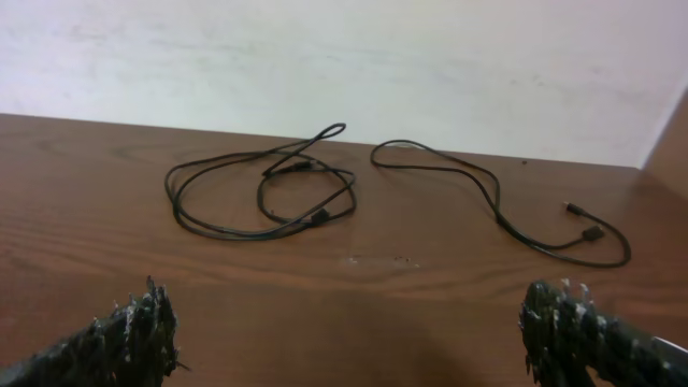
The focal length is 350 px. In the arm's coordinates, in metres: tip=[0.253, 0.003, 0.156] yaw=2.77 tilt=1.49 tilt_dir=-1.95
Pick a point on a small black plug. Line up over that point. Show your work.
Small black plug: pixel (593, 232)
Where the gripper would land: below the image
Gap right in the image ≈ 0.304 m
Gap up in the image ≈ 0.266 m
Image right, in the arm's axes = (cos(yaw), sin(yaw)) = (cos(2.77), sin(2.77)) = (-0.932, 0.363)
Image up, in the arm's axes = (-sin(yaw), cos(yaw)) = (-0.363, -0.932)
Move = gap right × image right + gap up × image up = 0.304 × (-0.932, 0.363) + 0.266 × (-0.363, -0.932) = (-0.380, -0.138) m
New position = tip + move = (0.253, 0.003) + (-0.380, -0.138) = (-0.127, -0.135) m
Length of the move = √((-0.380)² + (-0.138)²) = 0.404 m
Lined up already (within 0.02 m)? 0.404 ≥ 0.02, so no
